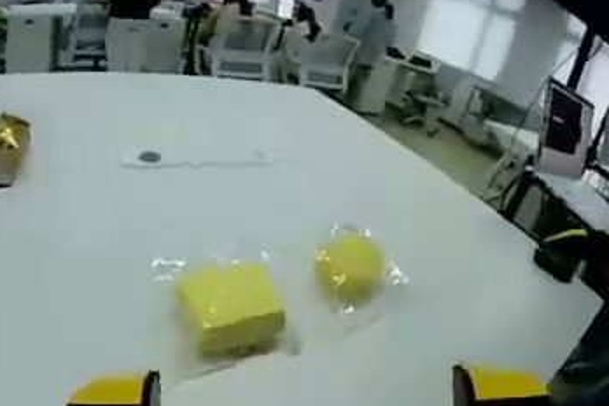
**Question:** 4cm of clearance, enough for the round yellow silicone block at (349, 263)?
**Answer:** nope

